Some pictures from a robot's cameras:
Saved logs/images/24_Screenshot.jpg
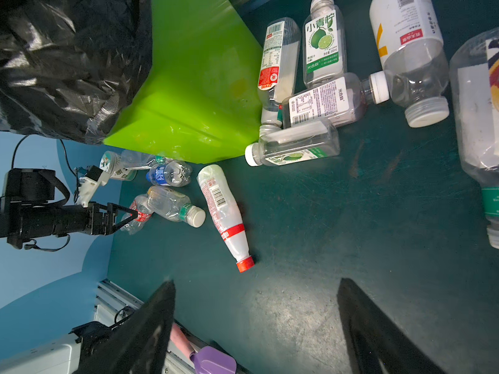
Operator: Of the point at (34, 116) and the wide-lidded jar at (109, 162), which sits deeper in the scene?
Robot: The wide-lidded jar at (109, 162)
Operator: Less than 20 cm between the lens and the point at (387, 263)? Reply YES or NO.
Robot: NO
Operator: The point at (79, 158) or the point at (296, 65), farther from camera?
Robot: The point at (79, 158)
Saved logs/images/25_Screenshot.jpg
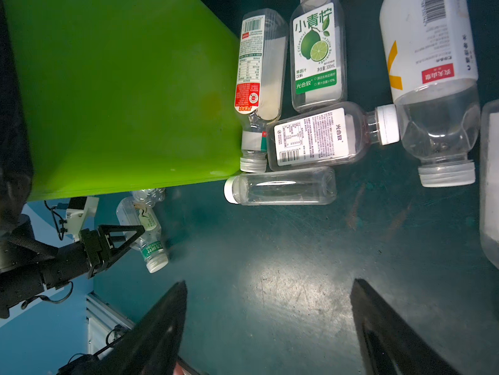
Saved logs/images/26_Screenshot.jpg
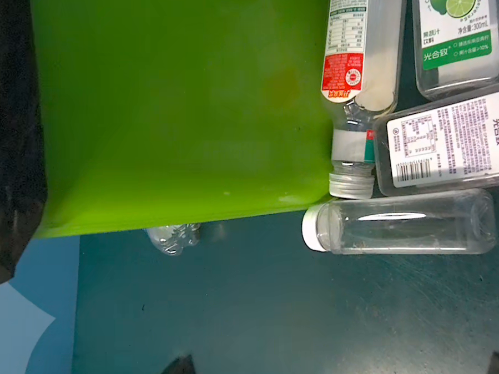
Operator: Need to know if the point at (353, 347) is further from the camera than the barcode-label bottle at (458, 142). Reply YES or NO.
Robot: YES
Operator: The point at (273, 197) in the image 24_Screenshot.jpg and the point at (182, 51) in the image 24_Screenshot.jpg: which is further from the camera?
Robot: The point at (273, 197) in the image 24_Screenshot.jpg
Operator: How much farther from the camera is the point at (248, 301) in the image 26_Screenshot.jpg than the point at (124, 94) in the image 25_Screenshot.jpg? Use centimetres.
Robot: 28.3 cm
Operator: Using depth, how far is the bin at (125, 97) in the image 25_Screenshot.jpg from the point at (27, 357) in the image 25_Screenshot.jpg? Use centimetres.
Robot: 89.9 cm
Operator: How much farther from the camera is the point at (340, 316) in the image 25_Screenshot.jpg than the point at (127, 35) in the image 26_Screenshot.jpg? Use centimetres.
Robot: 7.5 cm
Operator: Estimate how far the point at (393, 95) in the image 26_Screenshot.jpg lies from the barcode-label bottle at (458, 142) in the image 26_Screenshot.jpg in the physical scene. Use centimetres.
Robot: 8.6 cm
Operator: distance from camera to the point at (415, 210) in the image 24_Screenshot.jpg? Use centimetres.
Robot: 27.5 cm
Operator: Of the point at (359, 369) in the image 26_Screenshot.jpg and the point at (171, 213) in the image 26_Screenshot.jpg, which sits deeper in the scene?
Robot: The point at (359, 369) in the image 26_Screenshot.jpg
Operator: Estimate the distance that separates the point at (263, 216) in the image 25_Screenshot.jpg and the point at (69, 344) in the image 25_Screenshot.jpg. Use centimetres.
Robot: 85.2 cm
